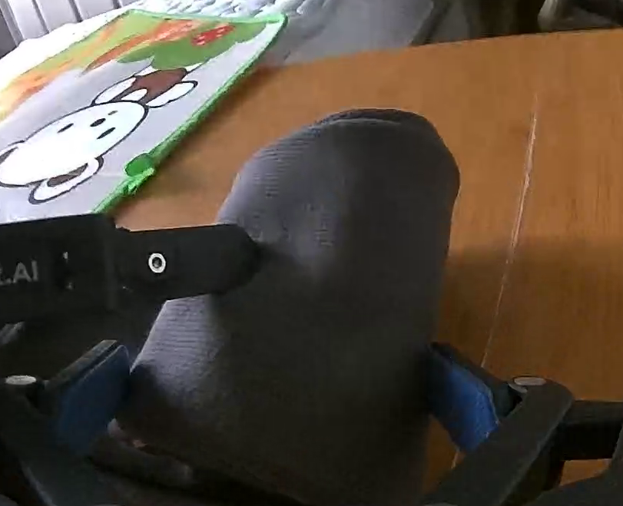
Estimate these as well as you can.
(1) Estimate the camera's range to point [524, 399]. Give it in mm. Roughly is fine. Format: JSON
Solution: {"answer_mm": 91}
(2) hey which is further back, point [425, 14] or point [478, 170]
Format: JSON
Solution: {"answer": "point [425, 14]"}
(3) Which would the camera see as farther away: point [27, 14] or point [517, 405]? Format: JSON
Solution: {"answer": "point [27, 14]"}
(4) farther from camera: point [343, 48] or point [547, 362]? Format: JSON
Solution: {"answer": "point [343, 48]"}
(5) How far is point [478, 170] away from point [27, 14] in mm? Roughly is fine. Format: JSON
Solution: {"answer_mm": 1924}
